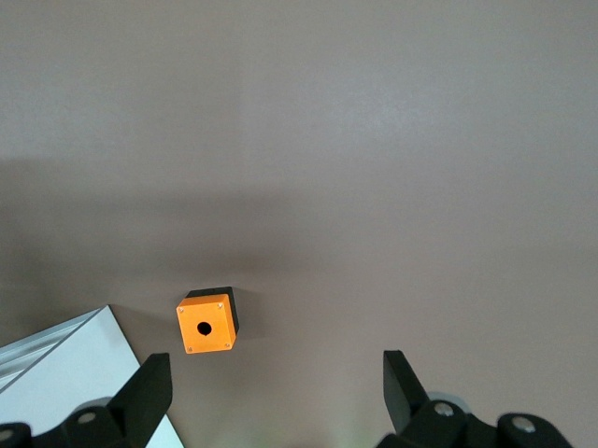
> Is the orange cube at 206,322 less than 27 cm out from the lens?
No.
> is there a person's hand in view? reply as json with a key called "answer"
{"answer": "no"}
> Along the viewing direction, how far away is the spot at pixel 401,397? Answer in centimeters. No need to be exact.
12
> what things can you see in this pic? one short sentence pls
an orange and black box with a dark round hole, a white angular object, and two black gripper fingers over a plain greyish surface.
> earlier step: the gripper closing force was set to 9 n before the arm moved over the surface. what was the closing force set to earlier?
9 n
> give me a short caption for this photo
wrist camera view of a mostly bare surface
